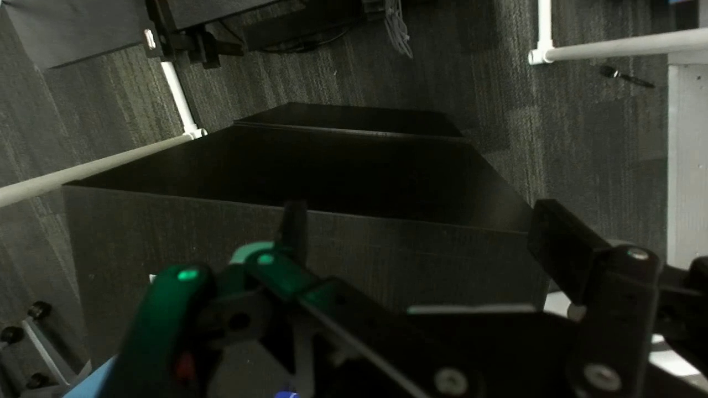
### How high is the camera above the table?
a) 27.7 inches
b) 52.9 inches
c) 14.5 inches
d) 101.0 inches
c

